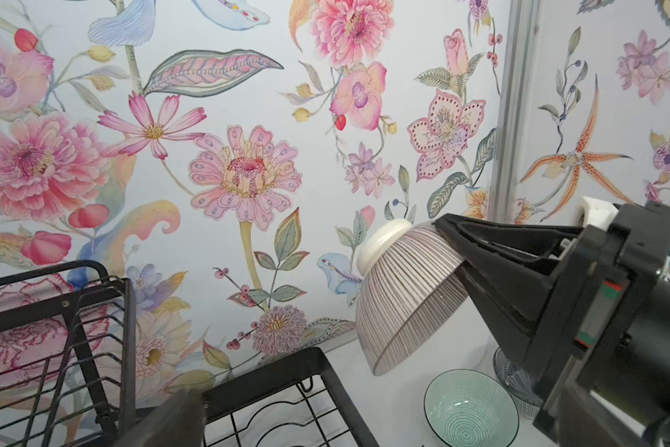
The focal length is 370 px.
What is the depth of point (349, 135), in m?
0.580
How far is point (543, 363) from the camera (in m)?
0.162
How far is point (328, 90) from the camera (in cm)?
54.0
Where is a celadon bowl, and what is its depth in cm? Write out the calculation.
Location: (471, 418)
Edge pixels: (442, 442), (501, 383)
Size in the image = sqrt((501 - 442)**2 + (442 - 383)**2) = 83 px
Real size ~ 10.2 cm
Distance from the camera = focal length * real size / size in the image = 370 * 10.2 / 83 = 45.5 cm
